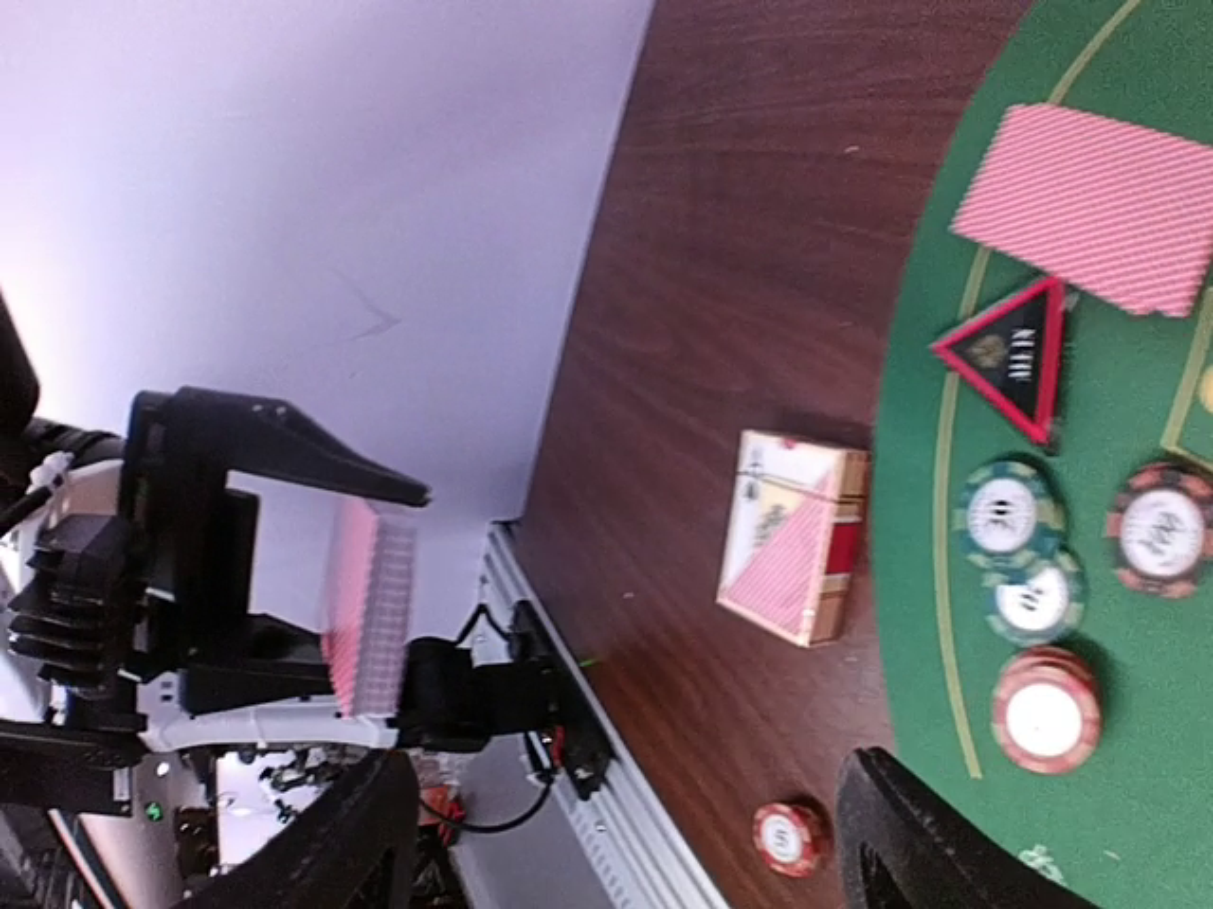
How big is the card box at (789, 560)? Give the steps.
True size ≈ 9.2 cm
Opposite edges: (778, 636), (808, 441)
Size in pixels = √((808 - 778)² + (636 - 441)²) = 197 px
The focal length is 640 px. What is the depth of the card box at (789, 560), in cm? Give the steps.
Depth = focal length × true size / size in pixels = 640 × 9.2 / 197 = 29.9 cm
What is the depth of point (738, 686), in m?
0.336
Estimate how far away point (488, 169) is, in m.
0.518
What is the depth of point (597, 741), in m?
0.454
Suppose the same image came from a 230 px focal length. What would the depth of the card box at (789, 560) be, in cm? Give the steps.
Depth = focal length × true size / size in pixels = 230 × 9.2 / 197 = 10.7 cm
